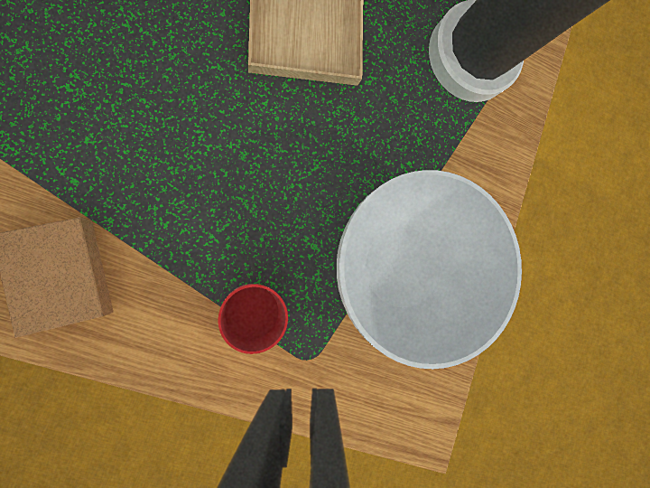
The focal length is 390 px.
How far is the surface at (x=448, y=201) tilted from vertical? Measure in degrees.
30°
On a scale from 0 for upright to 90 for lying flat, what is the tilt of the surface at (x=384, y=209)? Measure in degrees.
41°
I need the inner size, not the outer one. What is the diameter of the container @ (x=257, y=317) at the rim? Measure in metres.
0.046 meters
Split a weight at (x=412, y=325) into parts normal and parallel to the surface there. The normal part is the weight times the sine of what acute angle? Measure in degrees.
46°
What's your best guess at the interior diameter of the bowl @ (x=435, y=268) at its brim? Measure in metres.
0.140 meters
